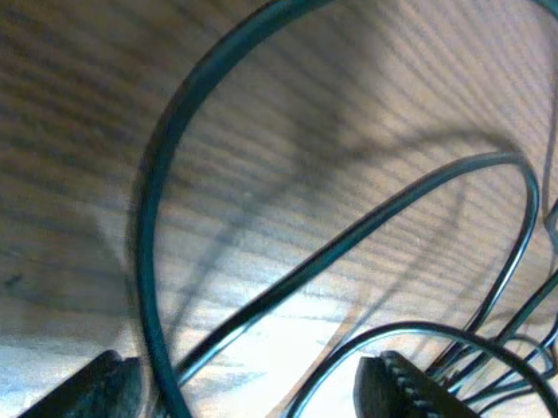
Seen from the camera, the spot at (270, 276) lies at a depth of 12.3 centimeters.
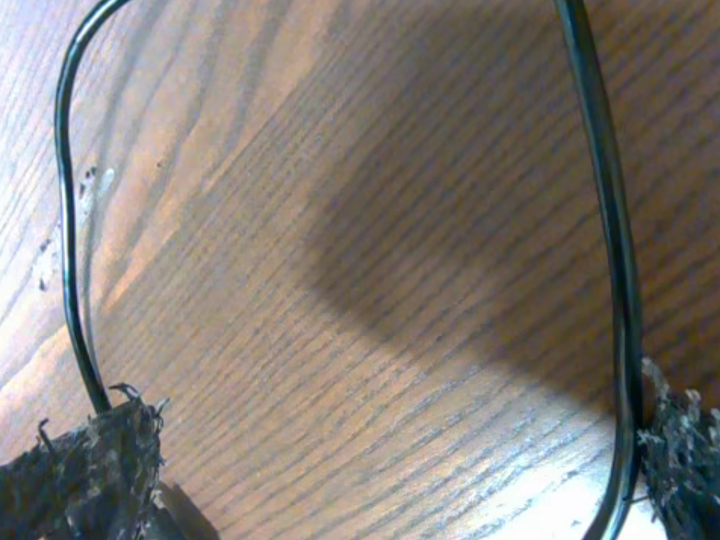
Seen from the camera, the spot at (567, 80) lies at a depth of 10.1 centimeters.
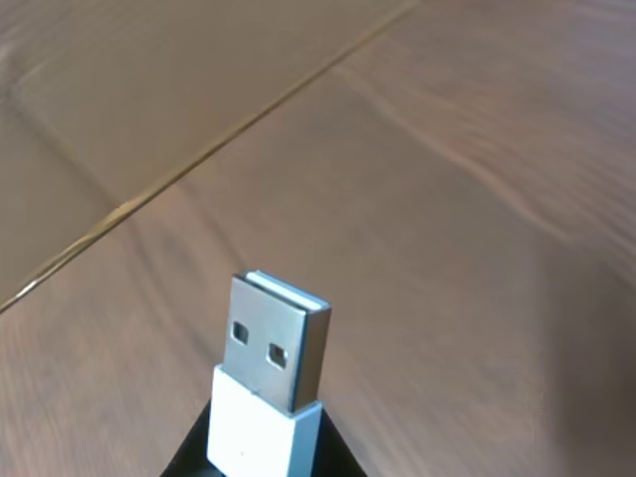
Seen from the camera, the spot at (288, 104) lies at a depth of 49.3 centimeters.
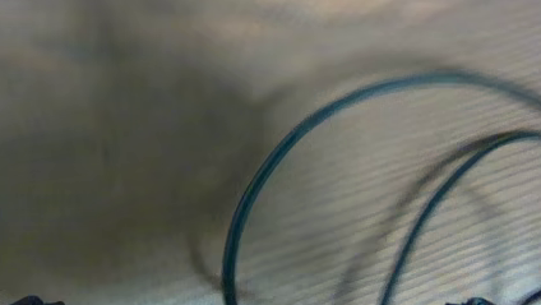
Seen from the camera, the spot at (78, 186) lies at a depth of 14.6 centimeters.
